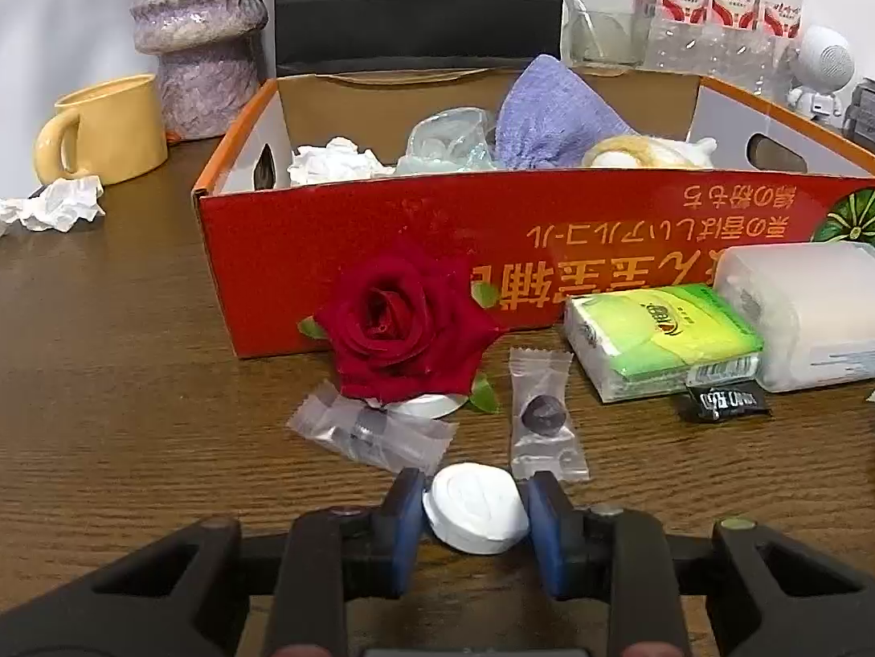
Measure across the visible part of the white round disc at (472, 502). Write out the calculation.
Real size ≈ 2.8 cm
Edges: (459, 463), (490, 556)
Size in pixels = √((490 − 459)² + (556 − 463)²) = 98 px
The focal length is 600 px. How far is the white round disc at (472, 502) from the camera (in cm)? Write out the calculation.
Depth = focal length × real size / size in pixels = 600 × 2.8 / 98 = 17.1 cm
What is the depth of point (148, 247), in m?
0.320
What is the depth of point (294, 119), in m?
0.385
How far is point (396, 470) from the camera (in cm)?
18.2
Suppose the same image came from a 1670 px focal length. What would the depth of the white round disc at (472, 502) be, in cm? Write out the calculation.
Depth = focal length × real size / size in pixels = 1670 × 2.8 / 98 = 47.7 cm
